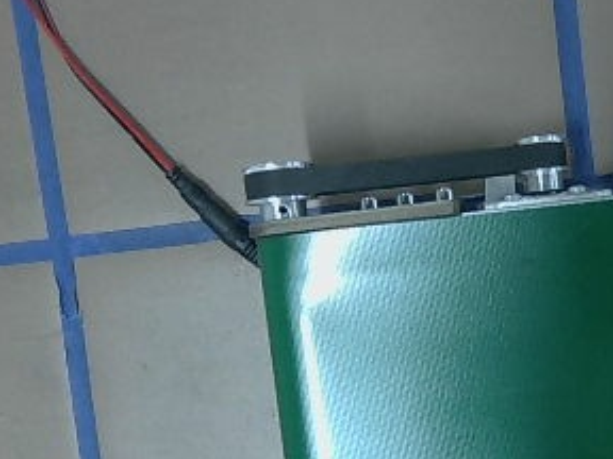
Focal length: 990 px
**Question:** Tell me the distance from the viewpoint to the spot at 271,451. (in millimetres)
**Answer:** Roughly 453 millimetres.

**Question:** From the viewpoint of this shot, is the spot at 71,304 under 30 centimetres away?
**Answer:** No

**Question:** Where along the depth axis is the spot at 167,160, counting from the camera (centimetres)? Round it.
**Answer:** 46 centimetres from the camera.

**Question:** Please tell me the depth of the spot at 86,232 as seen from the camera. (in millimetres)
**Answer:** About 472 millimetres from the camera.

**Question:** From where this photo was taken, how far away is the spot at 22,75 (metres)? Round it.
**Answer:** About 0.48 metres.

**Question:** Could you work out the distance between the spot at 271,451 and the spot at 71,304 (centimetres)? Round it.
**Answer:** About 11 centimetres apart.

